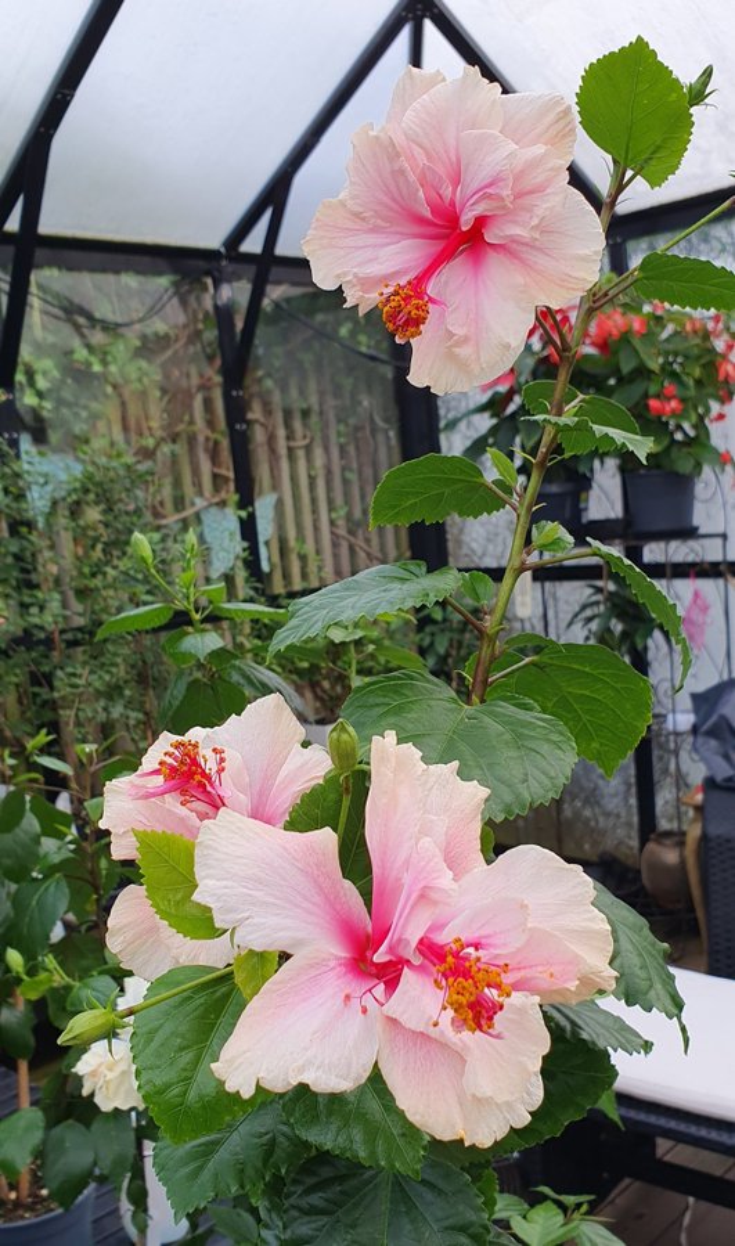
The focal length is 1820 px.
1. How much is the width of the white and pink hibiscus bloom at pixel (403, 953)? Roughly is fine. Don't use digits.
Five inches.
